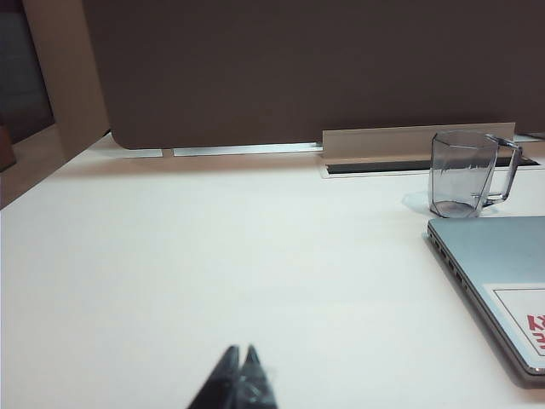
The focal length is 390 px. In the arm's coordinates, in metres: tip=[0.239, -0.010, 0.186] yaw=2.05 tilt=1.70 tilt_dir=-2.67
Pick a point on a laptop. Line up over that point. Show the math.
Laptop: pixel (495, 255)
Where the gripper would land: below the image
Offset right in the image ≈ 0.221 m
Offset up in the image ≈ 0.283 m
Image right, in the arm's axes = (cos(yaw), sin(yaw)) = (cos(2.05), sin(2.05)) = (-0.461, 0.887)
Image up, in the arm's axes = (-sin(yaw), cos(yaw)) = (-0.887, -0.461)
Move = offset right × image right + offset up × image up = 0.221 × (-0.461, 0.887) + 0.283 × (-0.887, -0.461) = (-0.353, 0.066) m
Goal = tip + move = (0.239, -0.010) + (-0.353, 0.066) = (-0.114, 0.056) m
Length of the move = √((-0.353)² + 0.066²) = 0.359 m
Lined up already (within 0.02 m)? 0.359 ≥ 0.02, so no
